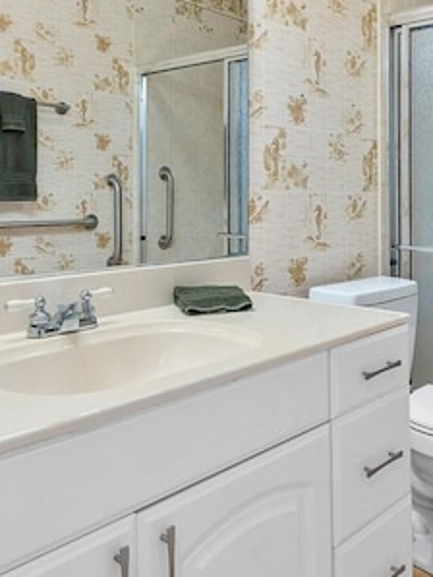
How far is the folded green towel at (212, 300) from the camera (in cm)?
152.2
